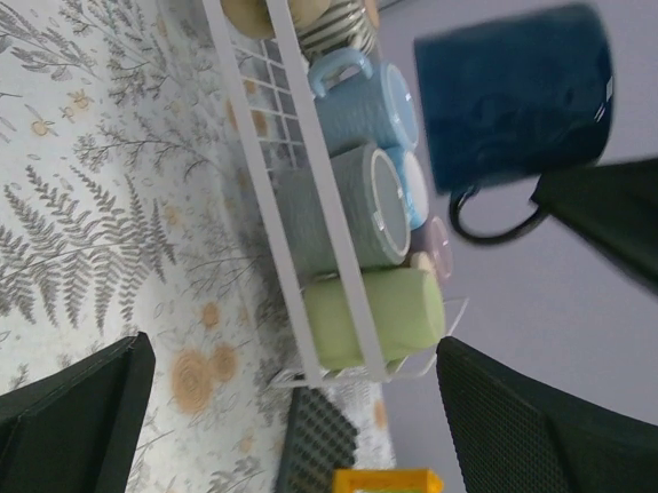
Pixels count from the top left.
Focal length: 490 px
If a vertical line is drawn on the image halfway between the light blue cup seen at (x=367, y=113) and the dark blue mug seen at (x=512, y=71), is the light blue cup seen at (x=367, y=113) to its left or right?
left
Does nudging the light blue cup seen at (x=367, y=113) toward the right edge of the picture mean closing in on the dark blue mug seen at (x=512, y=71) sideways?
yes
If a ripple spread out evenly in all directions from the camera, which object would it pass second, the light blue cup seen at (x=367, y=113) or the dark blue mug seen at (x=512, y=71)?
the light blue cup
